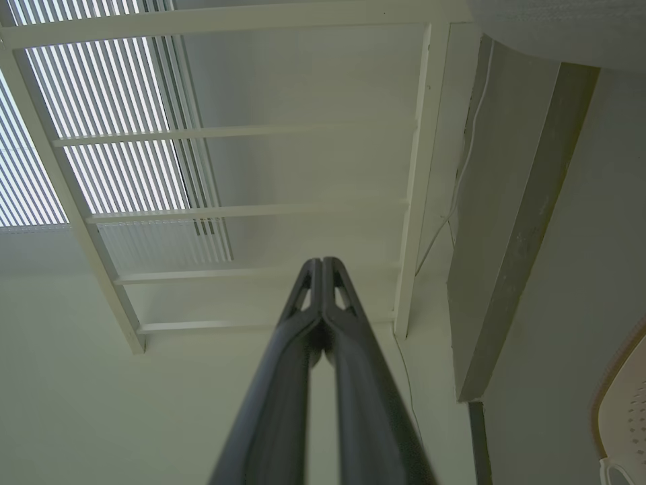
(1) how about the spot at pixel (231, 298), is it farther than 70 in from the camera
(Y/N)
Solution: N
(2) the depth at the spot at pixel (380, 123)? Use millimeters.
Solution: Depth: 704 mm.
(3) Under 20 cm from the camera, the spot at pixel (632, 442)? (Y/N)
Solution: N
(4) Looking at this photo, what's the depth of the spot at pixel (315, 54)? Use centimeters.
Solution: Depth: 82.0 cm.
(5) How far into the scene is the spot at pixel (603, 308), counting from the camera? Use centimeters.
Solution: Looks like 55.9 cm.
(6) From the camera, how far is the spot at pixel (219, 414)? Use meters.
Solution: Estimated at 0.979 m.
